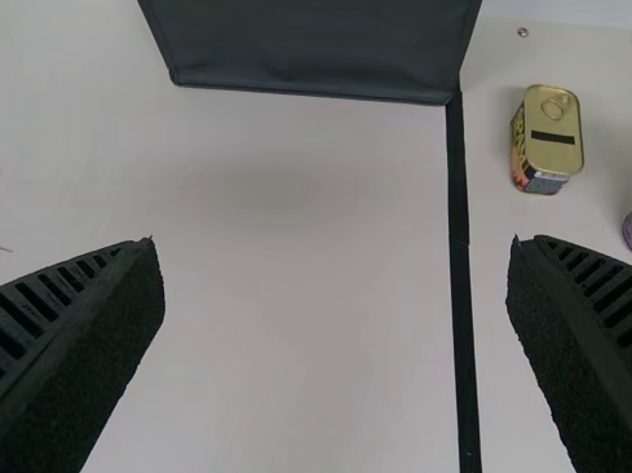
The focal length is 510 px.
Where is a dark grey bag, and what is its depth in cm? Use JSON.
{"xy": [335, 3], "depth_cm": 43.3}
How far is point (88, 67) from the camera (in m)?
0.531
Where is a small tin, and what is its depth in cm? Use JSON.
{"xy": [547, 145], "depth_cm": 47.6}
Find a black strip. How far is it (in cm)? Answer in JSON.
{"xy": [455, 138], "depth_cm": 52.6}
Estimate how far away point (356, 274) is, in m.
0.456
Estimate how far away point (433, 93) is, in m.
0.533
